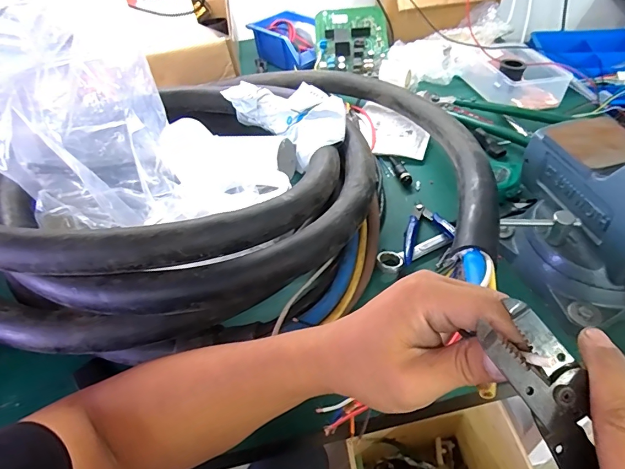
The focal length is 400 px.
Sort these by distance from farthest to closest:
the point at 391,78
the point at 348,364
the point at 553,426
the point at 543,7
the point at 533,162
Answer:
the point at 543,7
the point at 391,78
the point at 533,162
the point at 348,364
the point at 553,426

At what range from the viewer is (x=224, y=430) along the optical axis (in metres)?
0.28

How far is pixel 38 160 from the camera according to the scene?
0.48m

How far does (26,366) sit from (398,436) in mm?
800

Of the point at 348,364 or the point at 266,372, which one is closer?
the point at 348,364

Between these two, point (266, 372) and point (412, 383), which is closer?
point (412, 383)

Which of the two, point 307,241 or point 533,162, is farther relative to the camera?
point 533,162

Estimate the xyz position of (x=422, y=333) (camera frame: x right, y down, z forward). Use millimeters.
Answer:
(58, 52, 206)

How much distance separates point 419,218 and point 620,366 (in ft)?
1.17

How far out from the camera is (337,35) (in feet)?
2.77

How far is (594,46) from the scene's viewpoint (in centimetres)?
105.9

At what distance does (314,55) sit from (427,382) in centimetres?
80.8

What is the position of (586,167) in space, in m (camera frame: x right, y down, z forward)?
(0.261, -0.064, 0.363)

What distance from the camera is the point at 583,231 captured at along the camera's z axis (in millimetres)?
387

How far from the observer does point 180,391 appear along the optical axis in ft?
0.92

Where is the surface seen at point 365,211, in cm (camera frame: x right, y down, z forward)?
(6.0, -2.5, 43.8)

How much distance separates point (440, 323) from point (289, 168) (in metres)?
0.43

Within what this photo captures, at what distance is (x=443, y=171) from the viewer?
586mm

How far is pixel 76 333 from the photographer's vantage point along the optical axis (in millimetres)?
380

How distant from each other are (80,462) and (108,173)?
0.39 metres

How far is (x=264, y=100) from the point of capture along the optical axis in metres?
0.63

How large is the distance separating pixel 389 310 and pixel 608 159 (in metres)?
0.30

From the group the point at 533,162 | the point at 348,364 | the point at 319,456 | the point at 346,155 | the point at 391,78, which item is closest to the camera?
the point at 348,364
